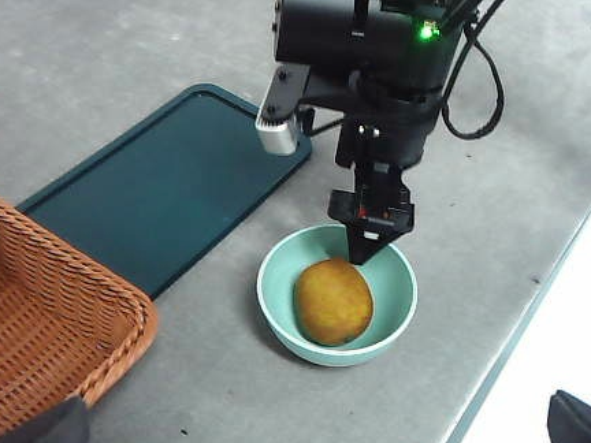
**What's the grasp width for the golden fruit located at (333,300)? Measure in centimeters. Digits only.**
5.9

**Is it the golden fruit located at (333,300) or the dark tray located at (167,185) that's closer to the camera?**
golden fruit

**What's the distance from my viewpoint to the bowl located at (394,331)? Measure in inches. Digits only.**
17.9

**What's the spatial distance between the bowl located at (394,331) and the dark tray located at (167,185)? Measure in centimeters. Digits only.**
27.2

